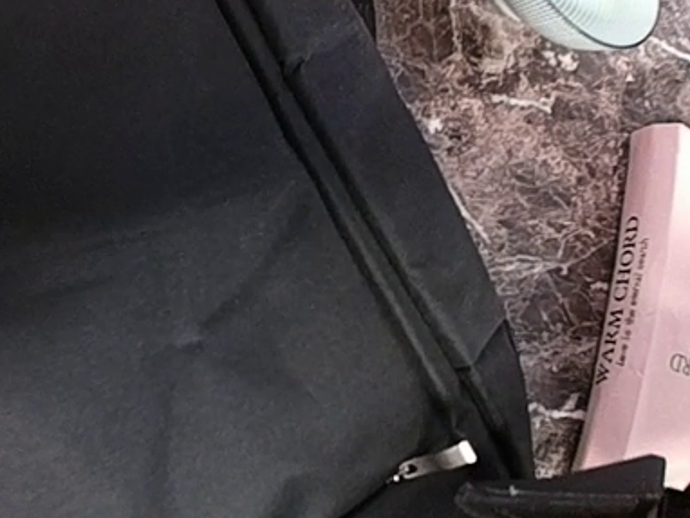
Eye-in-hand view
need distance the fabric at pixel <37, 230> to the surface at <114, 172>
[inches]

1.1

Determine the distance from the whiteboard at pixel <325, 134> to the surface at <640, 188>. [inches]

No whiteboard in this image.

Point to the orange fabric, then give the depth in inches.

No orange fabric in view.

How much is the distance from the surface at <318, 468> to the surface at <521, 35>? [inches]

9.9

